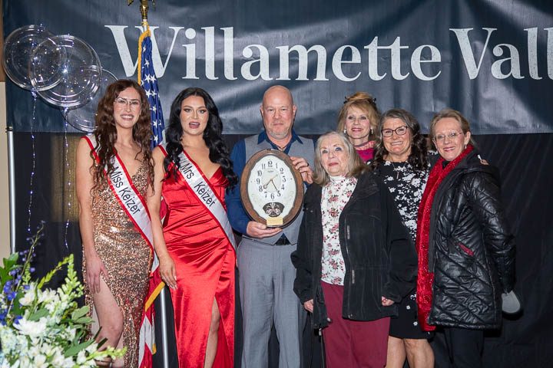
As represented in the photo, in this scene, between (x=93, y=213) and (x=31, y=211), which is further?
(x=31, y=211)

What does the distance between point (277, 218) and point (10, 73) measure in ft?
5.36

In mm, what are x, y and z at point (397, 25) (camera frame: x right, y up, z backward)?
(788, 1033, -3664)

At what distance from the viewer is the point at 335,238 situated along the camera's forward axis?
2596 millimetres

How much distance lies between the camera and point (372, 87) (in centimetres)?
367

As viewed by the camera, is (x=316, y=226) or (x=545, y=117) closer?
(x=316, y=226)

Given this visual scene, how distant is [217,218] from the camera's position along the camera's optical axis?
9.87 ft

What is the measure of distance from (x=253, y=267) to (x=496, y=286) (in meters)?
1.16

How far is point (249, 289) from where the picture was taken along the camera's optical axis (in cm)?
288

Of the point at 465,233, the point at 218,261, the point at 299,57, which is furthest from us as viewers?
the point at 299,57

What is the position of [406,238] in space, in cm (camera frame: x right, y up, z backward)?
(60, -26, -262)

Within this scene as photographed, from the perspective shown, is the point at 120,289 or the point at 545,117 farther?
the point at 545,117

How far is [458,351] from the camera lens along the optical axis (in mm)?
2592

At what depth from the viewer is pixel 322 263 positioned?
8.63 ft

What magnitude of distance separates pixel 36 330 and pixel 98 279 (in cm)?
171

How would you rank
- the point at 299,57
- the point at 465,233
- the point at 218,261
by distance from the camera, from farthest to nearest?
the point at 299,57 → the point at 218,261 → the point at 465,233

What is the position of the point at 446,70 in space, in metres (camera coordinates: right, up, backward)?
(1.12, 0.75, -3.71)

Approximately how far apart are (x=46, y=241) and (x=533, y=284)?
127 inches

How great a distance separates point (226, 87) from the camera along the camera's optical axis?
11.7 feet

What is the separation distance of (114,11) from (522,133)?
2.75 m

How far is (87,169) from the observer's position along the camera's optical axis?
8.83 feet

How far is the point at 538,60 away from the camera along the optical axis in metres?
3.73

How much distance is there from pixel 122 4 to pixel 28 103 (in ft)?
2.72
